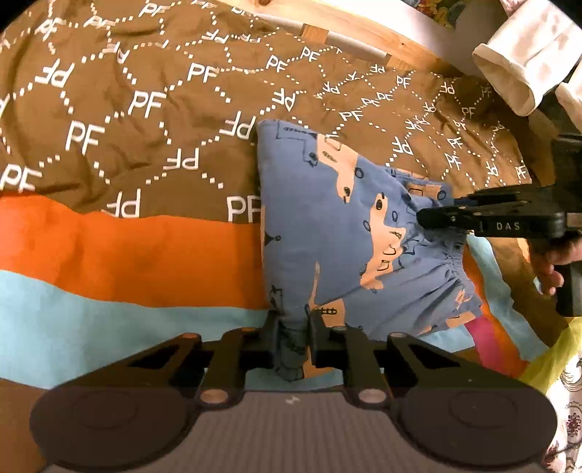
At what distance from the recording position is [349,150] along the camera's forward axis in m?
0.218

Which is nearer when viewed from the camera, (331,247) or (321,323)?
(321,323)

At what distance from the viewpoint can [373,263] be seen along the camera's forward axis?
198 mm

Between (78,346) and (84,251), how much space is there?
0.212ft

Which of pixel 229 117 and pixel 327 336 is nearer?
pixel 327 336

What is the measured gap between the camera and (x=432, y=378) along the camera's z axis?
6.1cm

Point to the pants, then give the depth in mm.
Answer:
(339,233), 188 mm

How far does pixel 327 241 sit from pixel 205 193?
106mm

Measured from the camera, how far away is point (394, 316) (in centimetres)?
18.7

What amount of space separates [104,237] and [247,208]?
0.115 metres

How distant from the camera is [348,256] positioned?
188mm

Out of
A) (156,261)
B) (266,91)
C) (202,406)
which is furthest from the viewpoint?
(266,91)

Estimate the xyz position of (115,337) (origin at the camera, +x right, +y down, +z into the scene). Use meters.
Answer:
(-0.107, 0.052, 0.130)

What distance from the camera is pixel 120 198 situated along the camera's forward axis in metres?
0.179

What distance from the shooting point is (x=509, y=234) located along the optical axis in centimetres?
16.0

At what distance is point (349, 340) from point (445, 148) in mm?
368

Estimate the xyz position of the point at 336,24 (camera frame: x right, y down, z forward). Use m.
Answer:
(0.079, -0.414, 0.357)

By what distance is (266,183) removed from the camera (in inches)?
7.34

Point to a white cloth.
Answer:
(520, 62)
